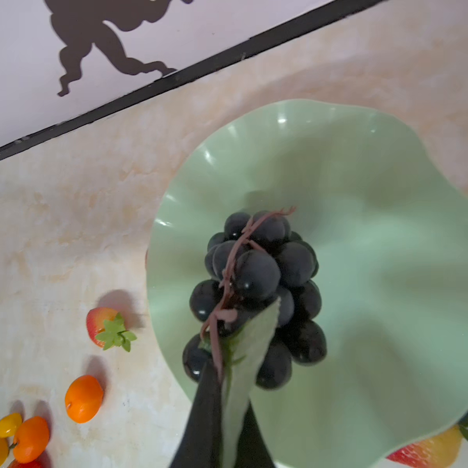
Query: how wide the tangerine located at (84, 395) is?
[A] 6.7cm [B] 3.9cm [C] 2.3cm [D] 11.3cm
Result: B
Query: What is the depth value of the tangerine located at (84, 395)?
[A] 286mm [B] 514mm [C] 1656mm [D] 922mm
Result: A
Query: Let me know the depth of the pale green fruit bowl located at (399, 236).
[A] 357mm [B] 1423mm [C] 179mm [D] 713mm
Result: C
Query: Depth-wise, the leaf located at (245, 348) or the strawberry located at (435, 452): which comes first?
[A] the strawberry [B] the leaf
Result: B
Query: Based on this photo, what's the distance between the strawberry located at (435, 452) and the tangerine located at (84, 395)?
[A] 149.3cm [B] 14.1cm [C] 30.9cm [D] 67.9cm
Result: C
